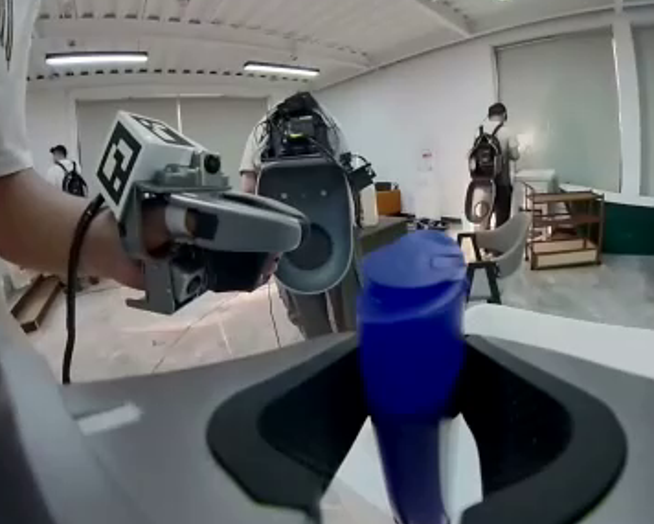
How long would a straight line from pixel 366,230 to pixel 649,21 be in m? 3.85
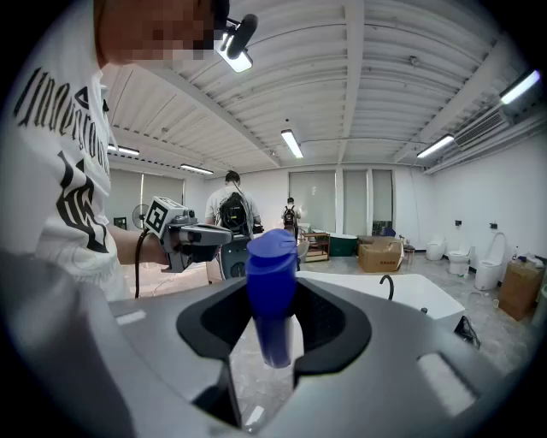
How long would a straight line from pixel 273,202 to pixel 266,189 be in m? 0.57
